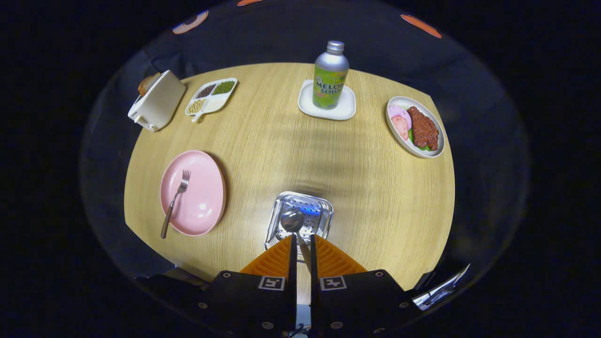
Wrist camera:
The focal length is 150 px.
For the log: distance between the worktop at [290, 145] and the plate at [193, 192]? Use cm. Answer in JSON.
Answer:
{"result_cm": 25.5}
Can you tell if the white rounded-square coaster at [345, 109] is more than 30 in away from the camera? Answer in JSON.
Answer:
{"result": false}
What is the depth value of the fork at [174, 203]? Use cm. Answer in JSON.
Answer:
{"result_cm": 27.3}
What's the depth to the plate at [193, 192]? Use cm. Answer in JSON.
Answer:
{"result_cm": 28.3}
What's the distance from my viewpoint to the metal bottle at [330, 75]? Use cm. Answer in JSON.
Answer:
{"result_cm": 20.1}
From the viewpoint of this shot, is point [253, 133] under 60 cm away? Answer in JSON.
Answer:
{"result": true}
